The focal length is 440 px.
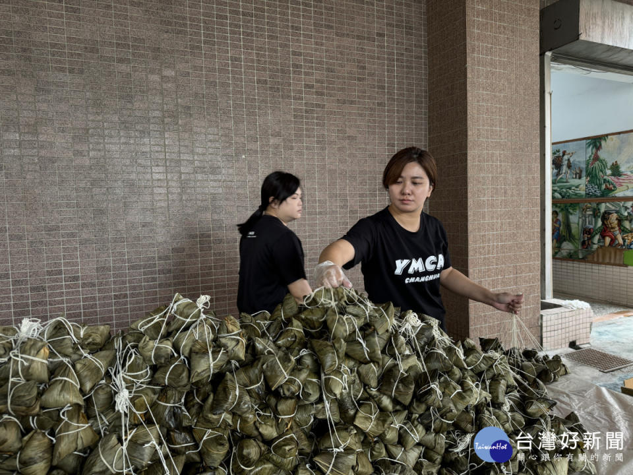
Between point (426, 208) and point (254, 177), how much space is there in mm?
1619

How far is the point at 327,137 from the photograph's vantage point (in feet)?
11.7

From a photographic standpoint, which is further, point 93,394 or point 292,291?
point 292,291

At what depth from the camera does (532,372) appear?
1.74 metres

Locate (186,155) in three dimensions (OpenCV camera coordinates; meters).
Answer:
(-0.92, -0.59, 3.15)

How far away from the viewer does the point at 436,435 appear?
1.24 metres

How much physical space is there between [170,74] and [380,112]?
170 cm

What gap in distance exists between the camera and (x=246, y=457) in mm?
985

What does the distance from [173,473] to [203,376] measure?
0.21 m

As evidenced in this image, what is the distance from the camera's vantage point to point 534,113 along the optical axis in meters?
3.75

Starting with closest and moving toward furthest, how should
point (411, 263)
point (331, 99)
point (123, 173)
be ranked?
point (411, 263) → point (123, 173) → point (331, 99)

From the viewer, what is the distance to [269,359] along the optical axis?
106 cm

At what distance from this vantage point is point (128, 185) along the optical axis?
118 inches

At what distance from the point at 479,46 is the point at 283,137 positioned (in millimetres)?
1710

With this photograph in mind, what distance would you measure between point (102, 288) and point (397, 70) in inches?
114

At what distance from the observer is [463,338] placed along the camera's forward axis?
3.55 meters

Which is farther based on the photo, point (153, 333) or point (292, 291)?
point (292, 291)

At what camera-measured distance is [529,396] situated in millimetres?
1509

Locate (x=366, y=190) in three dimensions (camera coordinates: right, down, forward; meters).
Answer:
(0.43, -0.40, 3.76)

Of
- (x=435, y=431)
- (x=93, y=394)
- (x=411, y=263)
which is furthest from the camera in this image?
(x=411, y=263)

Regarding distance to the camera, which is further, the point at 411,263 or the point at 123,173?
the point at 123,173

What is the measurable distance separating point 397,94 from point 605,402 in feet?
9.29

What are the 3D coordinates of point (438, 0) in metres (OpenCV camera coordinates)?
(1.02, -1.97, 3.68)
